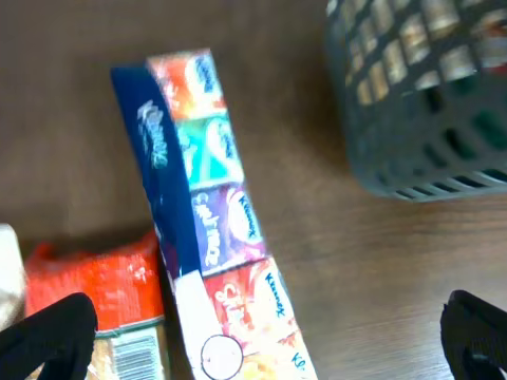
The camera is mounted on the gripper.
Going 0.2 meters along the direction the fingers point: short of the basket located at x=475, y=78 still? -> Nope.
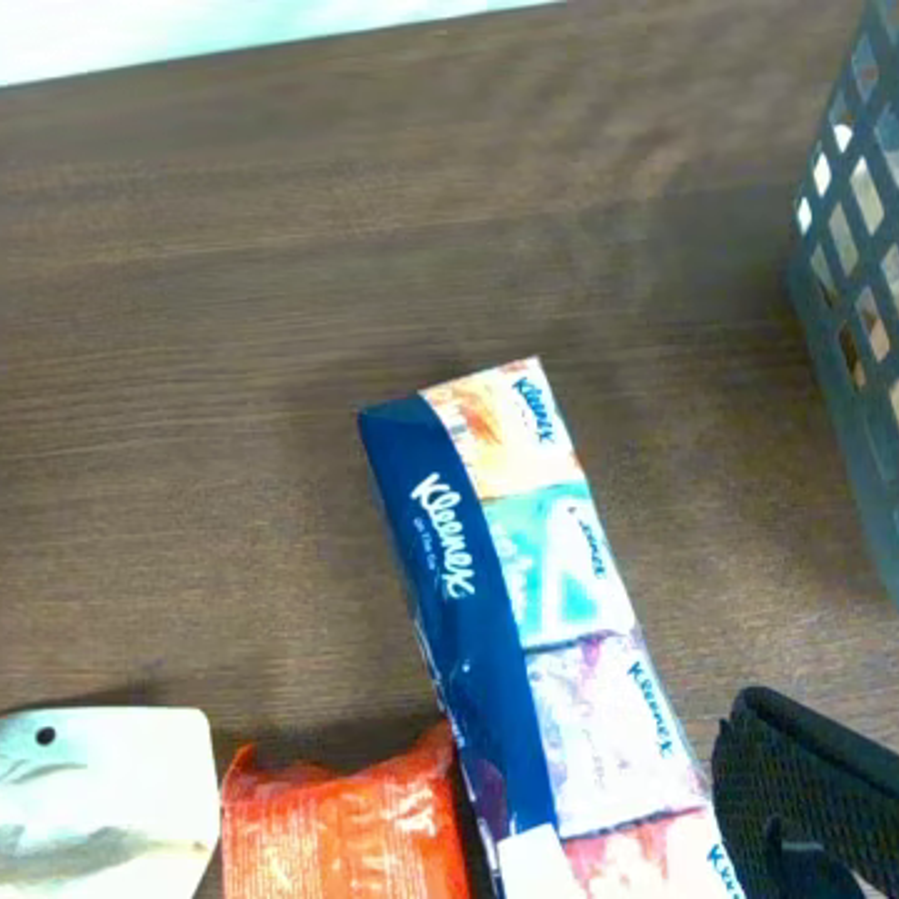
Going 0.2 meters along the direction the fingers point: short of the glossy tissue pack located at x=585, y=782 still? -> Nope.
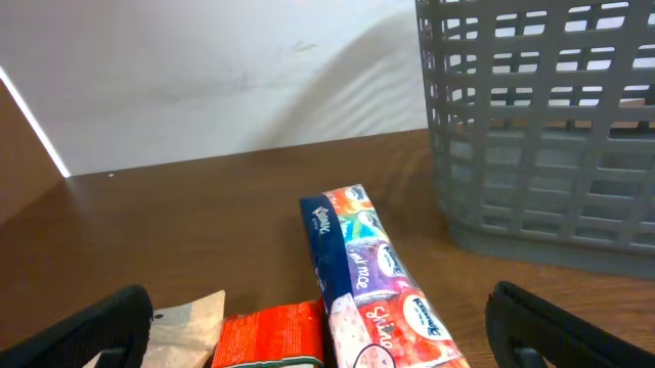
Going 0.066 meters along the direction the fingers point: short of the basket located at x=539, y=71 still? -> Yep.
